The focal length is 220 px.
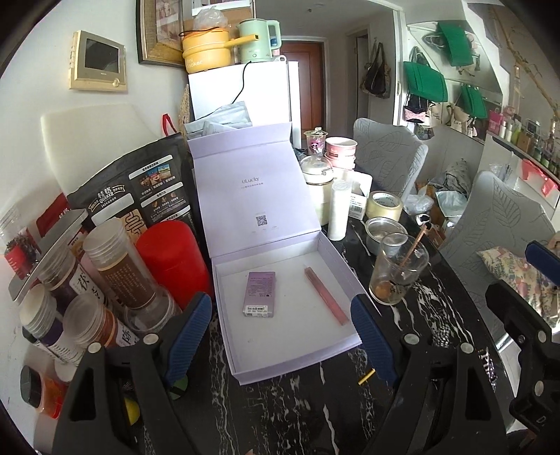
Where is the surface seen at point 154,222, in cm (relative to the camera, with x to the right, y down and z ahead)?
(-22.3, -2.7, 33.8)

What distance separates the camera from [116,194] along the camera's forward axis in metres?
0.28

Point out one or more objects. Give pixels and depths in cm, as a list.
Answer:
- red canister (168, 259): 27.0 cm
- lavender box (280, 336): 31.7 cm
- small purple carton (260, 295): 36.3 cm
- black marbled table (315, 413): 21.9 cm
- pink stick (326, 296): 36.0 cm

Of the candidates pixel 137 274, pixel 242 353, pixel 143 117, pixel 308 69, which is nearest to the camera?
pixel 137 274

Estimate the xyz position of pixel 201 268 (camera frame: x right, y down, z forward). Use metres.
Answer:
(-0.128, 0.052, 0.334)

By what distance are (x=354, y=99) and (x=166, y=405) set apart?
3420mm

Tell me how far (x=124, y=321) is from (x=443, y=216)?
1963mm

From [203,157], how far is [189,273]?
26.4 cm

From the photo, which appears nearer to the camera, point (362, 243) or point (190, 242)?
point (190, 242)

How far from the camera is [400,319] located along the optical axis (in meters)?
0.32

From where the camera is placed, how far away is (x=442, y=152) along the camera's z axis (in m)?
1.68

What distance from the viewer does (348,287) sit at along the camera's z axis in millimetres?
355

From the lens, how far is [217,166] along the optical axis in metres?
0.43

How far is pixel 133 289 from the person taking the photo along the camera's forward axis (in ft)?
0.68

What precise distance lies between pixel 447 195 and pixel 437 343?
172.6cm

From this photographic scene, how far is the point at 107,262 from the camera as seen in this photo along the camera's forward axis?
0.570ft

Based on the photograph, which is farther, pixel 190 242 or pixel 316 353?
pixel 190 242

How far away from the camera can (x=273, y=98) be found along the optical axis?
2.775ft
